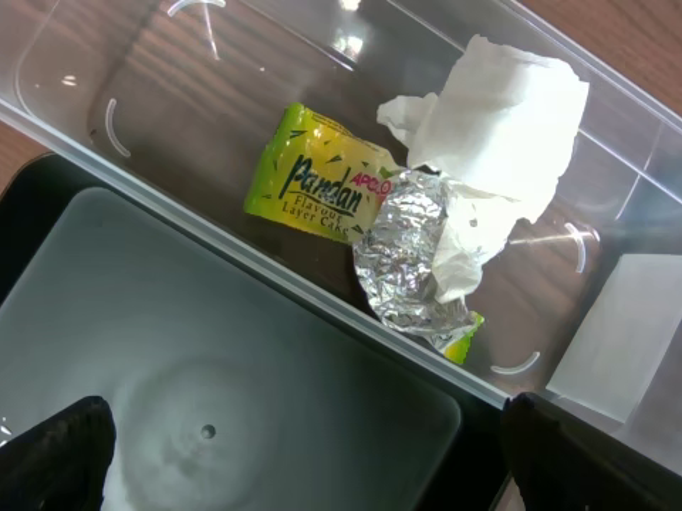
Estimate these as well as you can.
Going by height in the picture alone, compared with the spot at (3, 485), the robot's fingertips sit higher.
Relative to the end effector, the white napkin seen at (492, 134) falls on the right.
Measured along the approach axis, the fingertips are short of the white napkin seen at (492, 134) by 13.3 cm.
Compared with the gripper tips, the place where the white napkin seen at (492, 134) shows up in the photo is higher.
